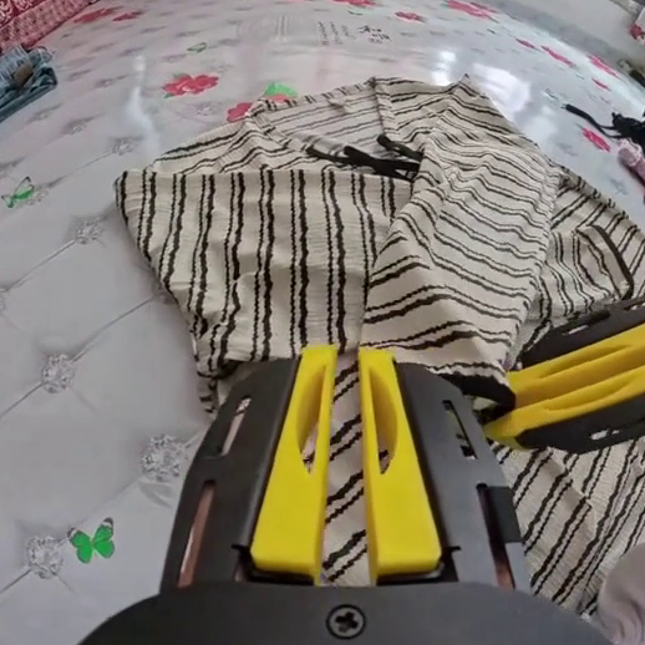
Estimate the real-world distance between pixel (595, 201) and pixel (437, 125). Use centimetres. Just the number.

25.6

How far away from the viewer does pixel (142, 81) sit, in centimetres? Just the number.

42.9

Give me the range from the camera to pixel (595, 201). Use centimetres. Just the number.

39.5

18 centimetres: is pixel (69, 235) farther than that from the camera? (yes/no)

yes

